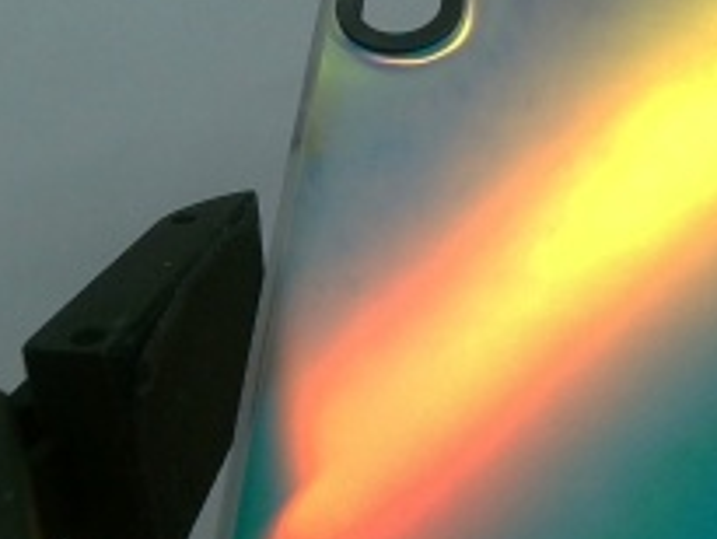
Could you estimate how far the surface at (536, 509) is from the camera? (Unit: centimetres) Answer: 7.3 cm
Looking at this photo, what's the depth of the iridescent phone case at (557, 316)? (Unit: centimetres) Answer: 7.9 cm
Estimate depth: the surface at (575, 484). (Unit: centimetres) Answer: 7.4 cm
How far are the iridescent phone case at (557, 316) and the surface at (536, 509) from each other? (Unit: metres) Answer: 0.020 m
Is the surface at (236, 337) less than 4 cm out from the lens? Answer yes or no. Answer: No
